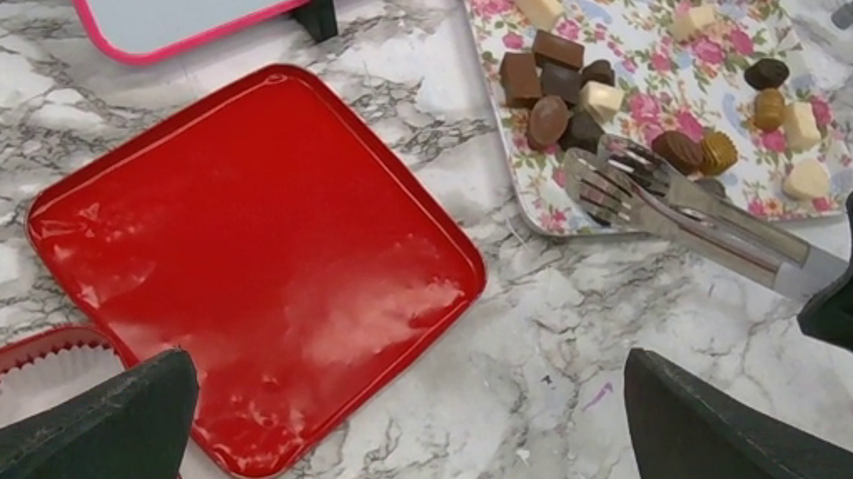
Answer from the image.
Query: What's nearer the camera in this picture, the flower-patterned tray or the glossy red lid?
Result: the glossy red lid
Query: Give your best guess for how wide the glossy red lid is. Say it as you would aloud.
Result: nineteen centimetres
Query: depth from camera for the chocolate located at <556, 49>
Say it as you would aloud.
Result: forty-nine centimetres
